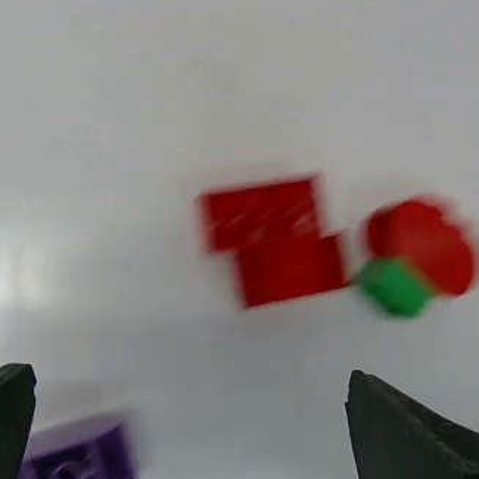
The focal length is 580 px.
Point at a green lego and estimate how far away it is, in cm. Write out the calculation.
Position in the image: (389, 282)
Endpoints: (369, 260), (421, 311)
Size in the image = √((421 − 369)² + (311 − 260)²) = 73 px
Actual size ≈ 4.0 cm
Distance = focal length × actual size / size in the image = 580 × 4.0 / 73 = 31.8 cm
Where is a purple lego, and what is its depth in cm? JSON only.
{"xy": [78, 463], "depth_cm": 27.3}
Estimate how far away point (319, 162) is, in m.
0.335
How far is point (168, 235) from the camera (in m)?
0.317
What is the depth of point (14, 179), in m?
0.297
